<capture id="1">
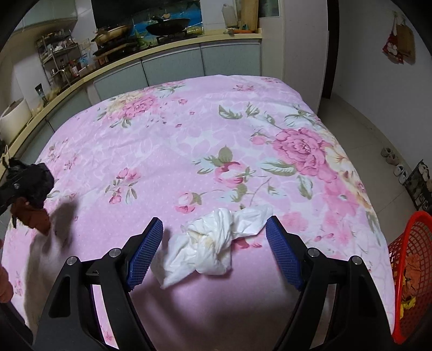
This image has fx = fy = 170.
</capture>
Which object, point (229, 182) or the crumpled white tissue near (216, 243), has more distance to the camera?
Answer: Point (229, 182), by depth.
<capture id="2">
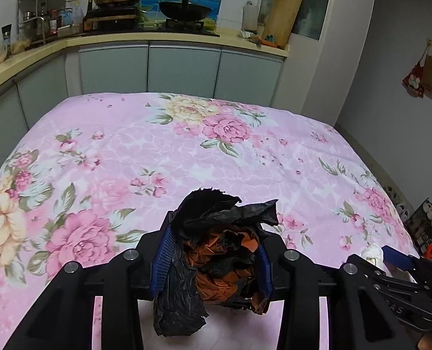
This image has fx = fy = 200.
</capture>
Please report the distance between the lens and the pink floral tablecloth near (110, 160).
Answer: The depth is 23.2 cm.
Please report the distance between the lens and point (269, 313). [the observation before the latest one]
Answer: It's 7.6 cm away.
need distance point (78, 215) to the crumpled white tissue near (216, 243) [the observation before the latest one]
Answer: 16.7 cm
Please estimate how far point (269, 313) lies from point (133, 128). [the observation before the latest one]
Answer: Straight line: 28.1 cm.
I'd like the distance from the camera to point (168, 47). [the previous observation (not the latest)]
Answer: About 72.5 cm.
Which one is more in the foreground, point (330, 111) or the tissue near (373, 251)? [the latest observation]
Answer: The tissue near (373, 251), it seems.
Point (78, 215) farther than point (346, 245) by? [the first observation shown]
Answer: 5.1 cm behind.
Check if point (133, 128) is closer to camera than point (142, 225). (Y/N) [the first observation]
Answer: N.
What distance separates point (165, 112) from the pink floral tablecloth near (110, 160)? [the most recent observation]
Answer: Straight line: 13.8 cm.
